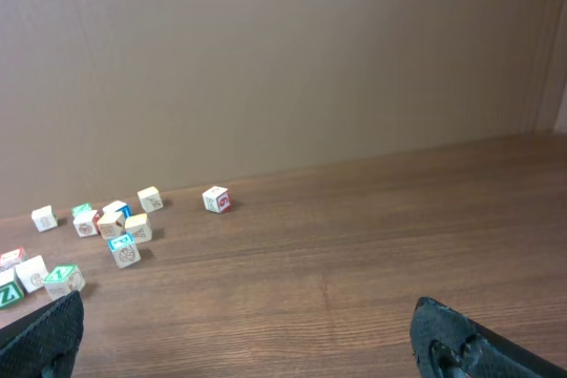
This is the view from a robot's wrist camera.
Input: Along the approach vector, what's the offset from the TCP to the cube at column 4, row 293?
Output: It's 244 millimetres.
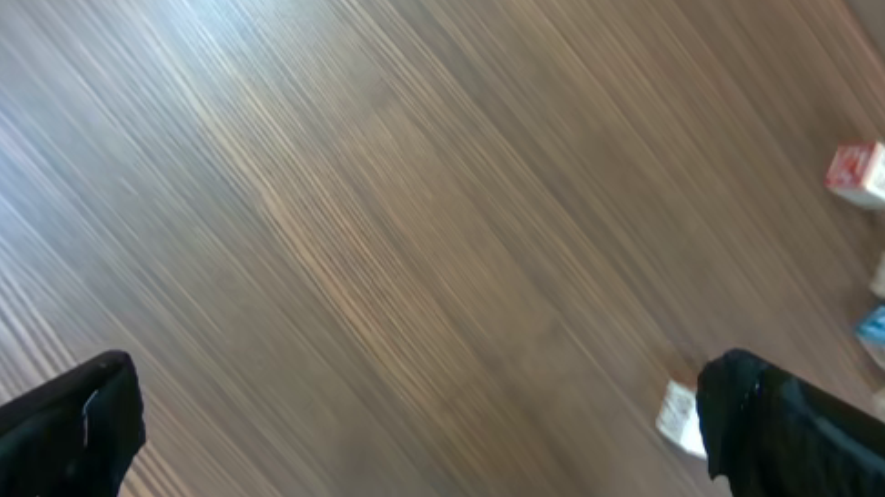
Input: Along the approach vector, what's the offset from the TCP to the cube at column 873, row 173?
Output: It's 248 millimetres.
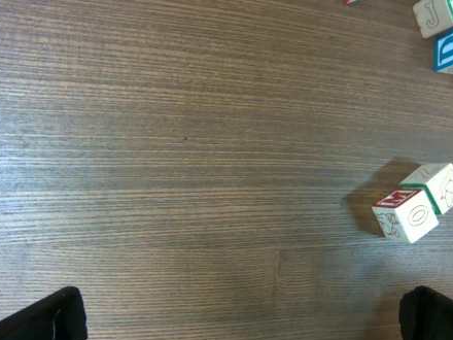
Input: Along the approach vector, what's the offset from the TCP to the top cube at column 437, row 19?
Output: It's 228 millimetres.
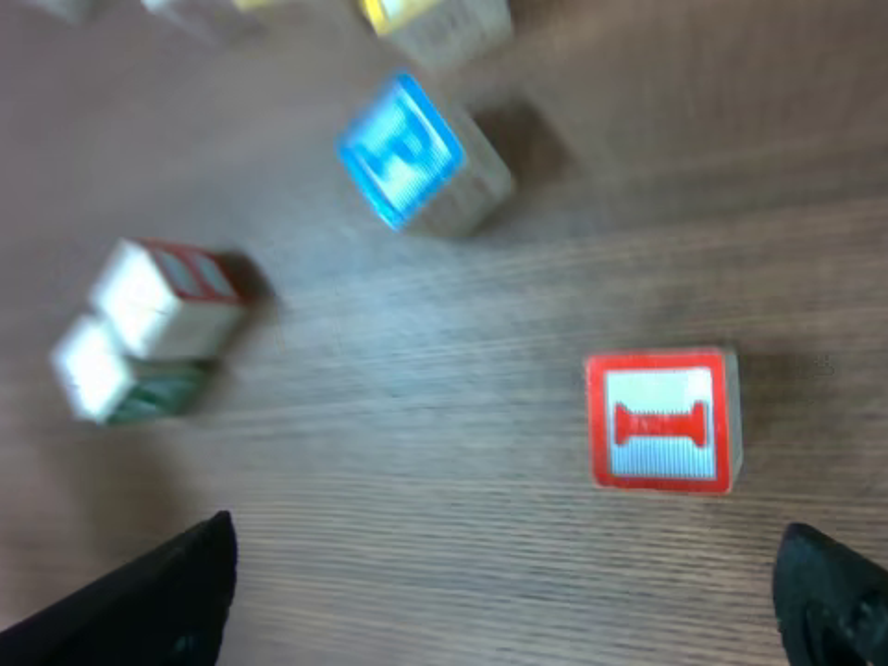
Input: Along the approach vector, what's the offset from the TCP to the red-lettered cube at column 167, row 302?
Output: It's 112 millimetres.
